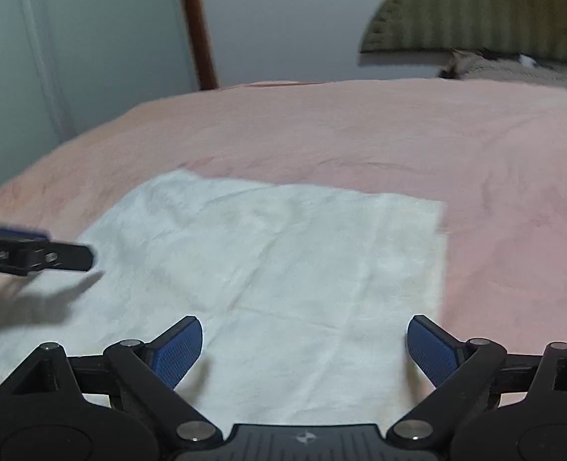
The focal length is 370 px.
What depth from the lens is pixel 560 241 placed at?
0.755 feet

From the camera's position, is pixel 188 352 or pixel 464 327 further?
pixel 464 327

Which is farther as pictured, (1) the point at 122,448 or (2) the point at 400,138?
(2) the point at 400,138

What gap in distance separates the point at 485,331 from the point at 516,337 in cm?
2.0

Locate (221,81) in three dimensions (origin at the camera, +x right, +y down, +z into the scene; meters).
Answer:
(-0.322, -0.757, 1.772)

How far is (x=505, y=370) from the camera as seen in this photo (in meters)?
0.08

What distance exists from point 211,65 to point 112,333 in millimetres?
1806

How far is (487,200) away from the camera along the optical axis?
0.29m

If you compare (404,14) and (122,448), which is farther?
(404,14)

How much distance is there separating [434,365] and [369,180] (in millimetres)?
278

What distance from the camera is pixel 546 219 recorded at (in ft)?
0.84

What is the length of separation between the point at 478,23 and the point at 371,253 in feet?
4.62

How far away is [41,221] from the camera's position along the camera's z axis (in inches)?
16.65

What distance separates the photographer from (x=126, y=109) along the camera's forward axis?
1354 millimetres

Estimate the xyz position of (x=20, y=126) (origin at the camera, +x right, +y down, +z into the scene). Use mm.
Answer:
(-832, -327, 916)

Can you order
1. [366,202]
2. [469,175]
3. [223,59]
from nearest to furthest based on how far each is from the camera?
1. [366,202]
2. [469,175]
3. [223,59]

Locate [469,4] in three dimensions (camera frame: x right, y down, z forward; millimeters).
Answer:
(693, -874, 1094)

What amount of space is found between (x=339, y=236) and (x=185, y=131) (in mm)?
497

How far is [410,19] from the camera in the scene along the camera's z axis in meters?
1.23

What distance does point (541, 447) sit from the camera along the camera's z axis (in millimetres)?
44

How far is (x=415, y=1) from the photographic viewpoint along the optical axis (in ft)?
3.89

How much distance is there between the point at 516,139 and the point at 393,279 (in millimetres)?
343

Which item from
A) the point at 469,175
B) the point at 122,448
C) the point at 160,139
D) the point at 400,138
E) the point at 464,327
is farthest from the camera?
the point at 160,139
